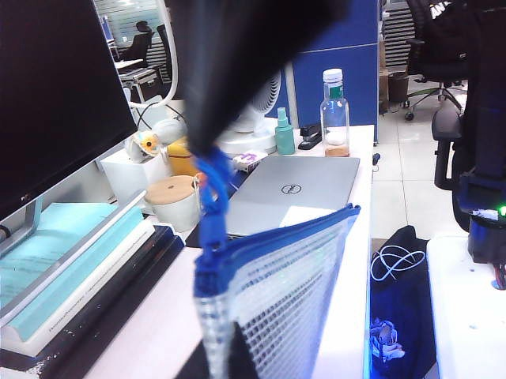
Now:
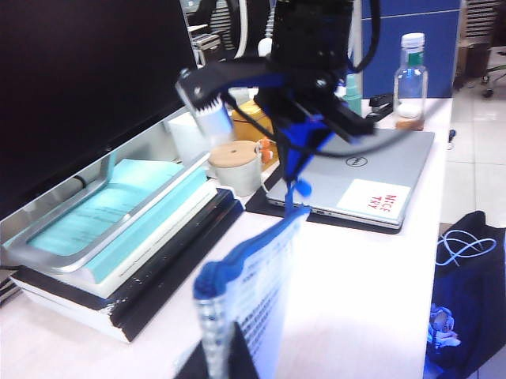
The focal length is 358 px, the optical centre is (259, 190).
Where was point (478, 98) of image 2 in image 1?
[401, 121]
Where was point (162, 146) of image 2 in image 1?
[95, 186]
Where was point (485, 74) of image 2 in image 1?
[406, 99]
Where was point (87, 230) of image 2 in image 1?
[11, 283]
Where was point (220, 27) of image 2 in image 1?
[157, 61]
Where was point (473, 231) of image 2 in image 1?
[405, 245]
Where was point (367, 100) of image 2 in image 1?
[298, 130]
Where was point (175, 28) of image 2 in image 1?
[102, 69]
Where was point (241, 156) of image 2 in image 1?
[179, 191]
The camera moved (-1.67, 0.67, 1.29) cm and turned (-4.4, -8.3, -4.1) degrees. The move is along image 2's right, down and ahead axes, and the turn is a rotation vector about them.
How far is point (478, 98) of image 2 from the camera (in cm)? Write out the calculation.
In image 1: (401, 121)
Lens distortion: small
With the camera's turn undone = (401, 121) rotated by (4.4, 8.3, 4.1) degrees = (475, 99)
Parallax in x = 475 - 478 = -3 px, too small to triangulate
Depth by eye ≈ 293.4 cm
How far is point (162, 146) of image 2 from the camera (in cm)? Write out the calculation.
In image 1: (95, 186)
Lens distortion: small
With the camera's turn undone = (95, 186) rotated by (4.4, 8.3, 4.1) degrees = (155, 150)
Parallax in x = 155 - 162 = -7 px, too small to triangulate
Depth by eye ≈ 85.0 cm
